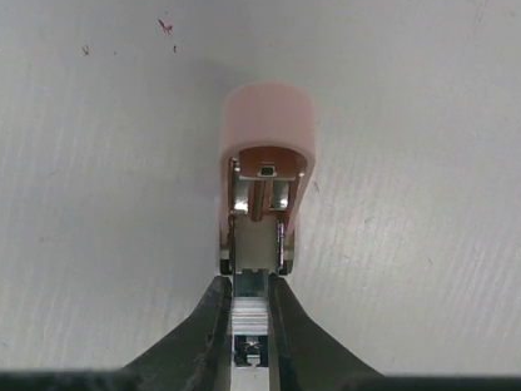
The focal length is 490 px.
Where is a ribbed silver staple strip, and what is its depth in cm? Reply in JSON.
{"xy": [251, 313], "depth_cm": 16.2}
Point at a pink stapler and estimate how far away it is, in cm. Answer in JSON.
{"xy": [267, 133], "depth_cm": 10.4}
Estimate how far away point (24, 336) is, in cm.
17.9
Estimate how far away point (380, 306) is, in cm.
18.4
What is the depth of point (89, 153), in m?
0.168
